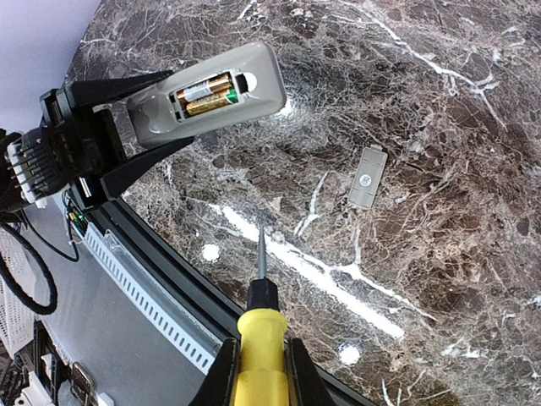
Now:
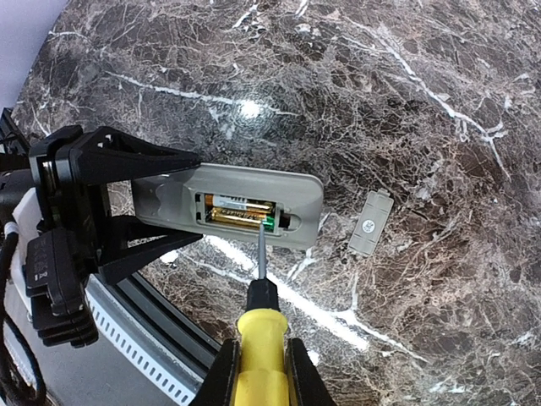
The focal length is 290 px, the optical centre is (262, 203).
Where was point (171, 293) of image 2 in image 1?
[192, 257]
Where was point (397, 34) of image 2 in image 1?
[381, 6]
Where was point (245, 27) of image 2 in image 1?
[248, 18]
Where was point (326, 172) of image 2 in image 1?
[324, 133]
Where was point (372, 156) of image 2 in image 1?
[364, 116]
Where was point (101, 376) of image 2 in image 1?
[130, 347]
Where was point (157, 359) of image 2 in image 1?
[180, 322]
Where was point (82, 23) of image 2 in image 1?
[109, 30]
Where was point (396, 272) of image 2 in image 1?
[396, 225]
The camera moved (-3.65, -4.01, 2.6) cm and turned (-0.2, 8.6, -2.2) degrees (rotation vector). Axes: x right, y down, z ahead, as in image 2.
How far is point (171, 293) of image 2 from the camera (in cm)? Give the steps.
Match in image 1: (192, 257)
Lens distortion: too large to triangulate
Depth by eye ≈ 30.5 cm
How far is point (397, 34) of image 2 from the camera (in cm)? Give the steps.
Match in image 1: (381, 6)
Lens distortion: too large to triangulate
Depth by eye ≈ 23.4 cm
